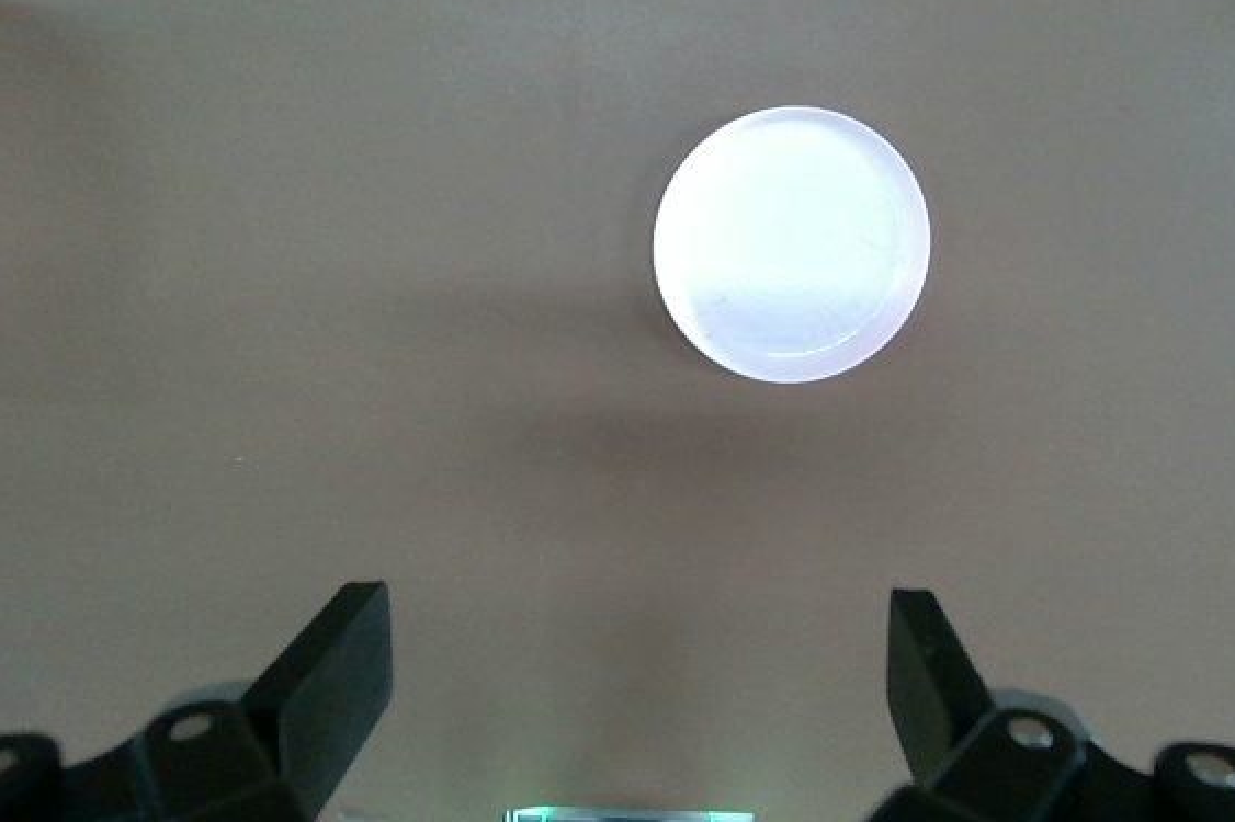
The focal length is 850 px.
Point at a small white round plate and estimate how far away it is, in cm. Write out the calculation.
Location: (792, 242)
Edge pixels: (693, 344), (891, 145)
Apparent span = √((891 − 693)² + (344 − 145)²) = 281 px
Actual span ≈ 18.7 cm
Depth = focal length × actual span / apparent span = 850 × 18.7 / 281 = 56.6 cm
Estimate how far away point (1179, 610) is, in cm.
65.6
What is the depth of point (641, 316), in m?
0.586
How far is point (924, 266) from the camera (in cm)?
57.2
